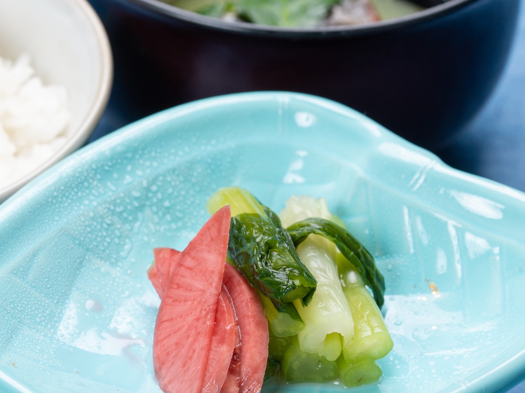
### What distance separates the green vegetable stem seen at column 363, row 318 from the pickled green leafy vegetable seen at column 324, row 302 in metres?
0.010

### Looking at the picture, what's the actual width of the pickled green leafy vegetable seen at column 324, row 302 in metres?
0.011

